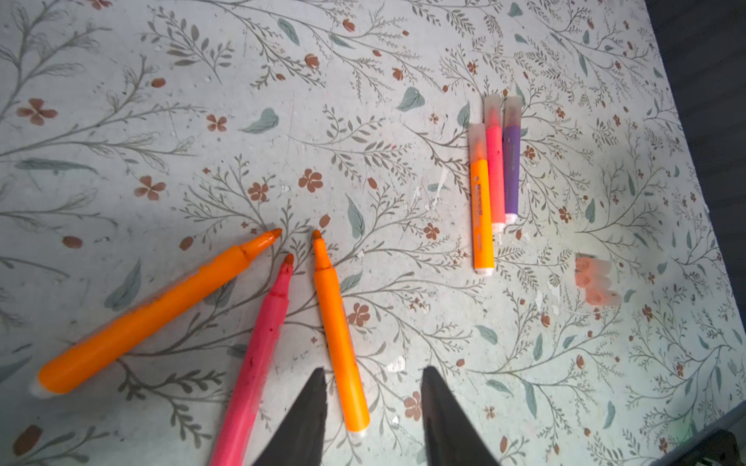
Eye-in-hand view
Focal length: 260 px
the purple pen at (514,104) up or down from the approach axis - up
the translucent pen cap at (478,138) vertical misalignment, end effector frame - up: 5.1 cm
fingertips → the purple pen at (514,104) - 29.4 cm
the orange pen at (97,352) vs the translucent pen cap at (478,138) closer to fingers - the orange pen
